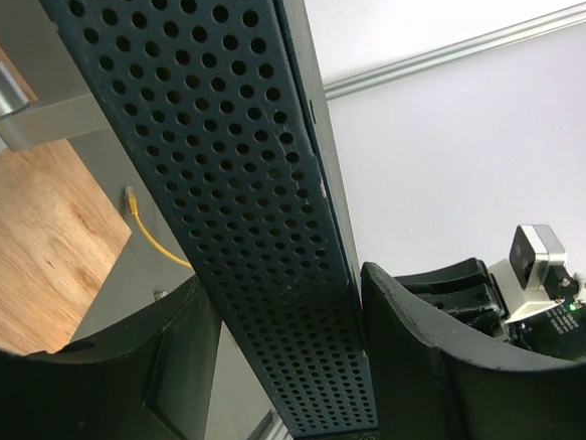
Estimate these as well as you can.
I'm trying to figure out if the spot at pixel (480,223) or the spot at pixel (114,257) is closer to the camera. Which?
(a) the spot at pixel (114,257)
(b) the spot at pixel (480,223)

(a)

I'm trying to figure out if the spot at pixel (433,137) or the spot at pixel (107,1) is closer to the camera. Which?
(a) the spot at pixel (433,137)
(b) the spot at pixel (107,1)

(b)

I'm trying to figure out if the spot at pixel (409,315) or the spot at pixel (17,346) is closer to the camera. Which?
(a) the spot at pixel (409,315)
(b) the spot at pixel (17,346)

(a)

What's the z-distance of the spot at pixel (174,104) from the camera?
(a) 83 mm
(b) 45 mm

(a)

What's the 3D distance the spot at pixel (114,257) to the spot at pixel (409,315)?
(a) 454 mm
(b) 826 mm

(a)

